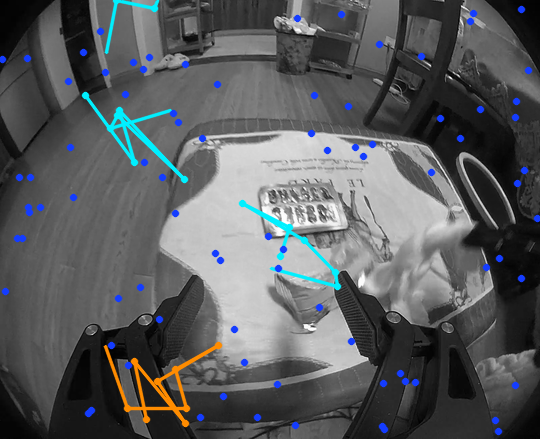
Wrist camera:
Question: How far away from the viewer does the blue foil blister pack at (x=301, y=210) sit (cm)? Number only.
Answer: 23.2

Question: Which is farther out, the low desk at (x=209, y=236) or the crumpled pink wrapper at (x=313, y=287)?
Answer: low desk

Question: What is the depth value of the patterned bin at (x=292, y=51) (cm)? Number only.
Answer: 89.8

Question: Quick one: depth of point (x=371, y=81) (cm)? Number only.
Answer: 118.7

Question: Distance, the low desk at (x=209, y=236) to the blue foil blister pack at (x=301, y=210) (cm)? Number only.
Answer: 10.5

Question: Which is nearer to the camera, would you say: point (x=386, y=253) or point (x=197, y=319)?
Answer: point (x=197, y=319)

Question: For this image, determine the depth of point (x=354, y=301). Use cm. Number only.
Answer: 8.6

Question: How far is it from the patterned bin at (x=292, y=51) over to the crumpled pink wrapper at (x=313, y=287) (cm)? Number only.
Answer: 128.5

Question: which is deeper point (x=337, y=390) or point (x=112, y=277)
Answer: point (x=112, y=277)

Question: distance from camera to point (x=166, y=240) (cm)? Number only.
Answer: 20.9

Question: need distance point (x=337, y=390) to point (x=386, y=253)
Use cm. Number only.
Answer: 16.4

